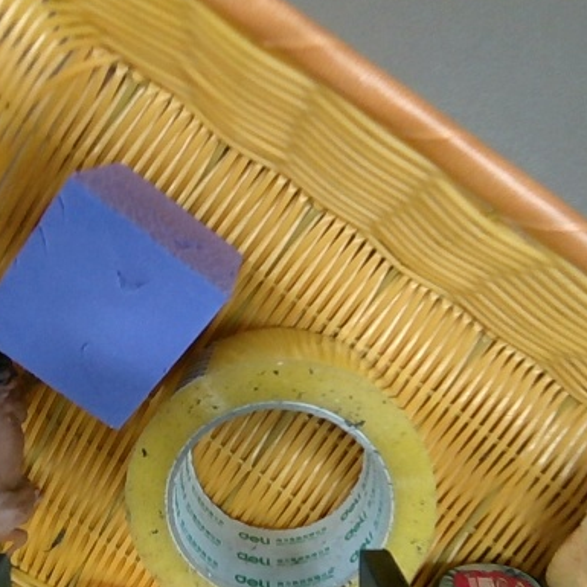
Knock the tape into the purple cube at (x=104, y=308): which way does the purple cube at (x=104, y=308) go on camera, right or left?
left
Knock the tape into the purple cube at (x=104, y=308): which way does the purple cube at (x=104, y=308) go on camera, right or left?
left
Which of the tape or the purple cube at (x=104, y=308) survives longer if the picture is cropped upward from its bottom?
the purple cube
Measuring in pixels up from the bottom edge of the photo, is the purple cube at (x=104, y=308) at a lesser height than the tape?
no
